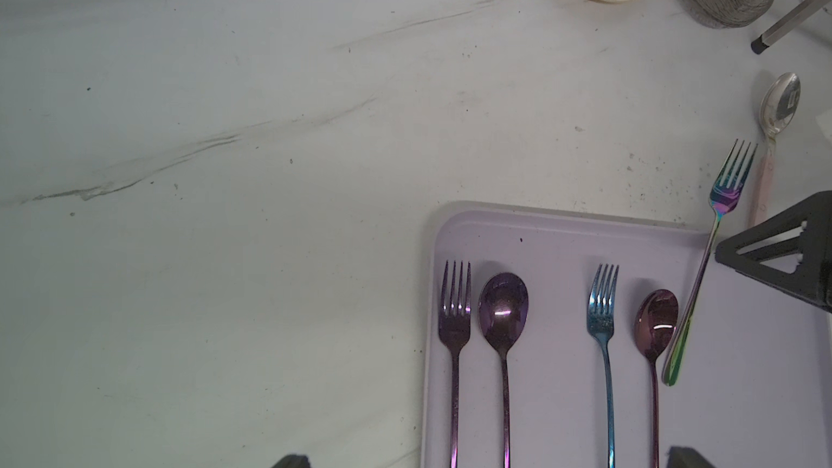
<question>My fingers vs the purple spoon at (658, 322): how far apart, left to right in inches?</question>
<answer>6.3 to the right</answer>
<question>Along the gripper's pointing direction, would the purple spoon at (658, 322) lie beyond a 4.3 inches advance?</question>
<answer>yes</answer>
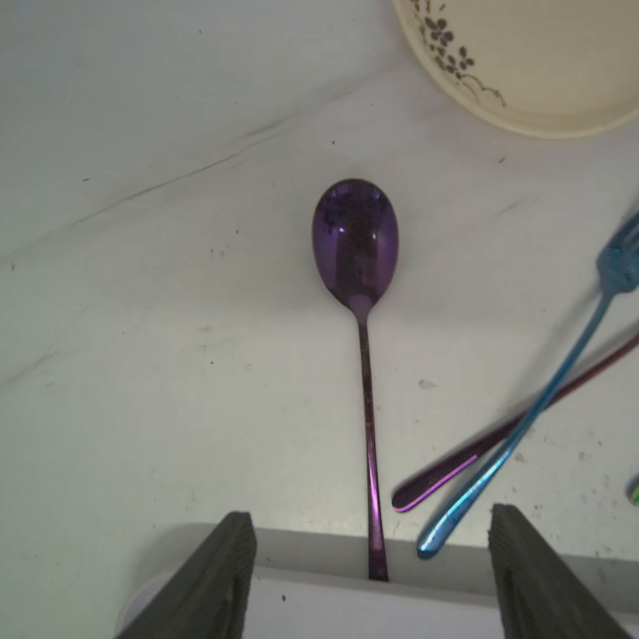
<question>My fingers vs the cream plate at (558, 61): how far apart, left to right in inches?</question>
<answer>3.8 to the right</answer>
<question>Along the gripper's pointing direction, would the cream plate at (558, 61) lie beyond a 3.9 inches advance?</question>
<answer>yes</answer>
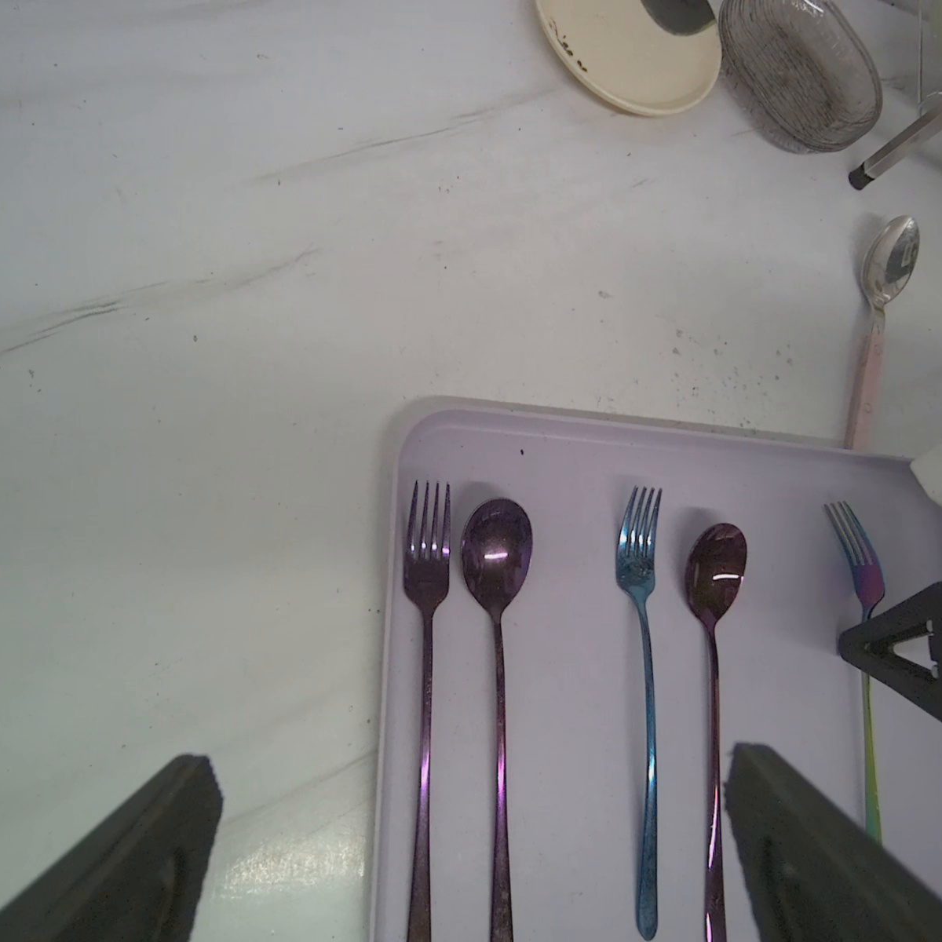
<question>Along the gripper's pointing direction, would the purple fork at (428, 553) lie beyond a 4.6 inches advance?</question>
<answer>yes</answer>
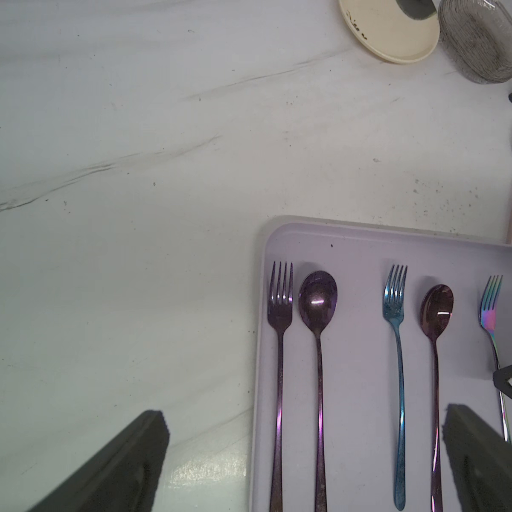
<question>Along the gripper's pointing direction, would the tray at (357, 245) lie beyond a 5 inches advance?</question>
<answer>yes</answer>
